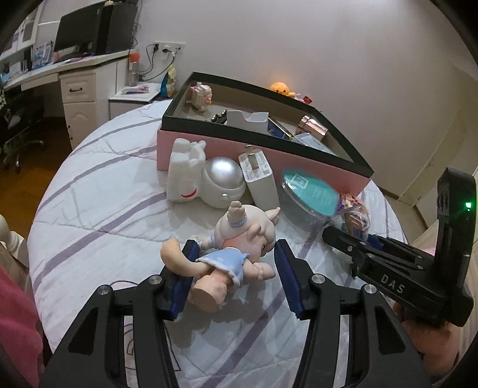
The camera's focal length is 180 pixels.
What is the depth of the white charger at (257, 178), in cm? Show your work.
True size ≈ 2.2 cm
Edge pixels: (246, 183), (272, 172)
Size in pixels = √((272 - 246)² + (183 - 172)²) = 28 px
Depth = focal length × true size / size in pixels = 180 × 2.2 / 28 = 14.1 cm
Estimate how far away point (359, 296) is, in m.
0.062
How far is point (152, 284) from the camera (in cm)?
6.9
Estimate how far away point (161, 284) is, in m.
0.070
